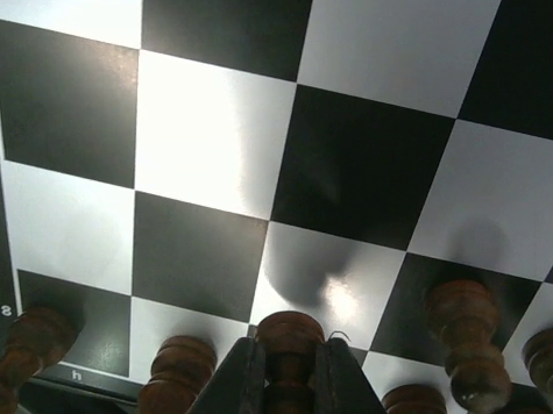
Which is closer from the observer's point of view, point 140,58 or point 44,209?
point 140,58

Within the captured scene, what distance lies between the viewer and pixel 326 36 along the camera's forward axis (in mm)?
83

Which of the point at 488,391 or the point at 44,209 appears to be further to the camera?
the point at 44,209

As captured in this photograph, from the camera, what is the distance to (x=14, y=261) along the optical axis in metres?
0.120

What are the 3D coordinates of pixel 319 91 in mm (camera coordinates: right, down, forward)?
(8, -22, 88)

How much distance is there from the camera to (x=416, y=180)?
0.093m

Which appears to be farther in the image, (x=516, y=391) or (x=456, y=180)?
(x=516, y=391)

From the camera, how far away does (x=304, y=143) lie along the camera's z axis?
0.305 ft

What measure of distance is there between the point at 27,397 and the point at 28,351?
0.083m

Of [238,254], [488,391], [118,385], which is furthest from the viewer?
[118,385]

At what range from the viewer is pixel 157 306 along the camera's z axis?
0.120 metres

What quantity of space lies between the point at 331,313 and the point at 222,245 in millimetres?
32

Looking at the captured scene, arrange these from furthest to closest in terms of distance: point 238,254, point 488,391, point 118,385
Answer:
point 118,385 → point 238,254 → point 488,391

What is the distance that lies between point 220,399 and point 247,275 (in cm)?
4.7

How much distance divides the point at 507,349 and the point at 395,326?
2.8 cm

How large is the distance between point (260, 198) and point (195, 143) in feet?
0.060

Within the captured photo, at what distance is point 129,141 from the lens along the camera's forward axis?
9.9 centimetres

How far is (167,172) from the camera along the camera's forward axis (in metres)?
0.101

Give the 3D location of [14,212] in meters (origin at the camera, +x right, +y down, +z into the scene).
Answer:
(-0.064, 0.001, 0.112)

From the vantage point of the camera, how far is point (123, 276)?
0.117m

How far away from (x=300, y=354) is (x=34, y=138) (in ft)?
0.245

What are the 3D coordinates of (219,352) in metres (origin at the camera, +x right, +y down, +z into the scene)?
(-0.015, 0.040, 0.124)

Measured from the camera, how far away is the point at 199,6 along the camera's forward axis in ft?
0.275
